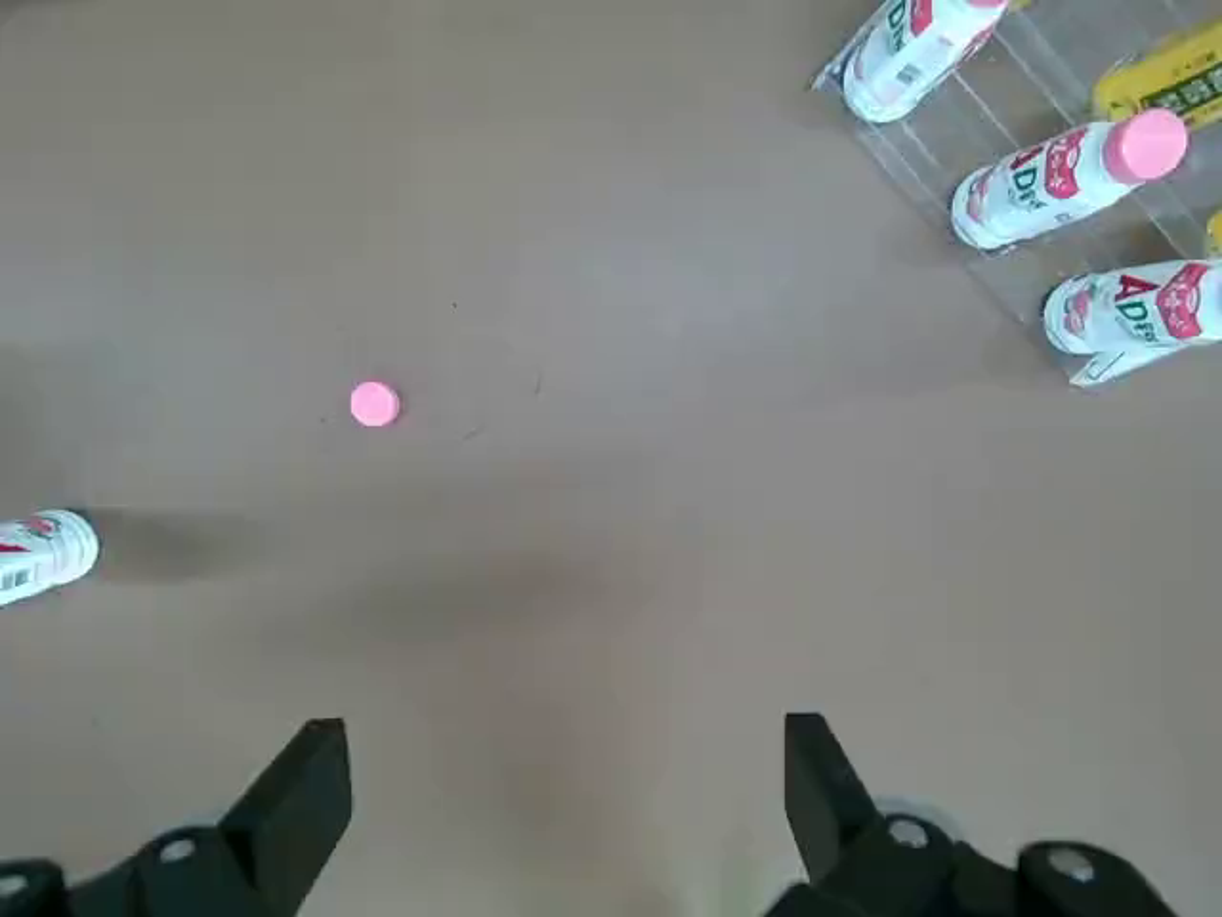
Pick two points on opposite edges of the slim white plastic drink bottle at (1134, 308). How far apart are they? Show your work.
Actual size ≈ 5.9 cm
Edge pixels: (1131, 268), (1137, 348)
Size in the image = √((1137 - 1131)² + (348 - 268)²) = 80 px
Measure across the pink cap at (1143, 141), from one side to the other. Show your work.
Actual size ≈ 3.8 cm
Edge pixels: (1132, 119), (1161, 176)
Size in the image = √((1161 - 1132)² + (176 - 119)²) = 64 px
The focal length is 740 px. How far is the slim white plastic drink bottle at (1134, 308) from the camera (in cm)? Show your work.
Distance from the camera = focal length · actual size / size in the image = 740 · 5.9 / 80 = 54.6 cm
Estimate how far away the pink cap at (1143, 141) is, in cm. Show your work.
Distance from the camera = focal length · actual size / size in the image = 740 · 3.8 / 64 = 43.9 cm
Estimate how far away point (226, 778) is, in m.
0.692
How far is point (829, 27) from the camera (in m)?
0.602
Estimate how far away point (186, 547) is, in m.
0.663
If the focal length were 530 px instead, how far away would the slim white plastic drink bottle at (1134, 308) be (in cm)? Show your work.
Distance from the camera = focal length · actual size / size in the image = 530 · 5.9 / 80 = 39.1 cm
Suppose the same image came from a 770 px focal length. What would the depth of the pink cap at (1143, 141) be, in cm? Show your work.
Distance from the camera = focal length · actual size / size in the image = 770 · 3.8 / 64 = 45.7 cm
